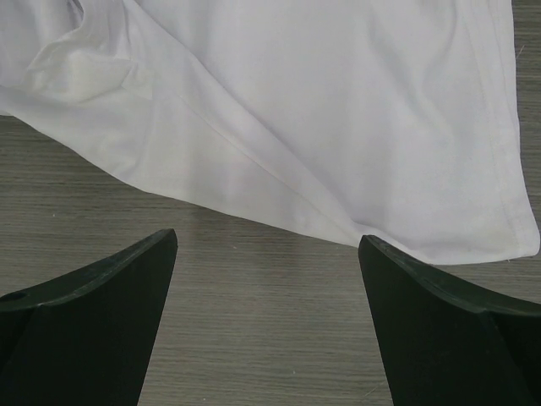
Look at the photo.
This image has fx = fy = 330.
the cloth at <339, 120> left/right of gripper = right
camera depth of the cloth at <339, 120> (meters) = 0.253
